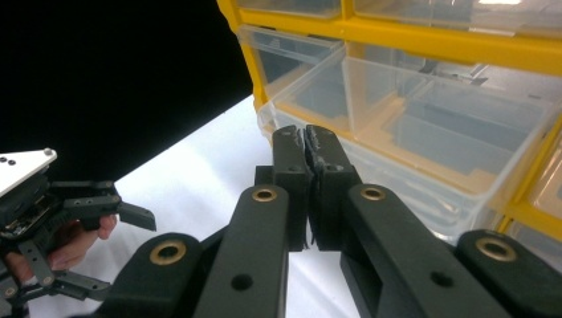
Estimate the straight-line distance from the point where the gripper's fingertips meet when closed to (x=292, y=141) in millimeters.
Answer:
16

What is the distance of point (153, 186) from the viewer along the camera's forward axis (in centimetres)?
44.8

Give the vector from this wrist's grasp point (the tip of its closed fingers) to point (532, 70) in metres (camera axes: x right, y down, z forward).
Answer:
(0.101, -0.045, 0.013)

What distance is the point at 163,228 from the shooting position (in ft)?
1.25

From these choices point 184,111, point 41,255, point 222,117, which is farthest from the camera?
point 184,111

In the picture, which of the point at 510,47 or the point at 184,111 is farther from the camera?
the point at 184,111

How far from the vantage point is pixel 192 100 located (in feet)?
2.65

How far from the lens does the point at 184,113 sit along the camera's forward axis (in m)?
0.81

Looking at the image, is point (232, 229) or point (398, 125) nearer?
point (232, 229)

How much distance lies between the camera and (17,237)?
23.7 cm

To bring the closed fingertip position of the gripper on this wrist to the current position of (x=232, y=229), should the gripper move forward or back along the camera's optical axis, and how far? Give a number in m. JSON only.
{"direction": "back", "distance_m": 0.050}

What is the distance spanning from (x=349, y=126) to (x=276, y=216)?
186 millimetres

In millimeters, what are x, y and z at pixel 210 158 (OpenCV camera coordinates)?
(-114, -1, 466)

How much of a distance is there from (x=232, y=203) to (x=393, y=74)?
274 mm

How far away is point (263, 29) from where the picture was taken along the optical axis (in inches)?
9.81

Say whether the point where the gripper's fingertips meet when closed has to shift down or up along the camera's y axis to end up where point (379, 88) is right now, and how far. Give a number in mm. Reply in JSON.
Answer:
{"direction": "up", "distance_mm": 54}

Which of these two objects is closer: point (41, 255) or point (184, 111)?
point (41, 255)

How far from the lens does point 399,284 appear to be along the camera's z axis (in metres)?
0.05

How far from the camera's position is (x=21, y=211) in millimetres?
238

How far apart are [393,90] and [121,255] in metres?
0.37

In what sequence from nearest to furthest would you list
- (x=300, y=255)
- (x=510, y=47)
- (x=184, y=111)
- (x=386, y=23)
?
(x=510, y=47) → (x=386, y=23) → (x=300, y=255) → (x=184, y=111)

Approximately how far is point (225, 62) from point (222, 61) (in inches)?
0.48

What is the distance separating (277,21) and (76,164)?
0.71 m

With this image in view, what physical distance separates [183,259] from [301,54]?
0.19 metres

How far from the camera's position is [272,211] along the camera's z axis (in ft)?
0.23

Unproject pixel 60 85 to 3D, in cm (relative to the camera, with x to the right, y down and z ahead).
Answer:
(-47.9, -16.0, 62.2)

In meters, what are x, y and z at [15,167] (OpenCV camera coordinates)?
(-0.208, 0.007, 0.224)
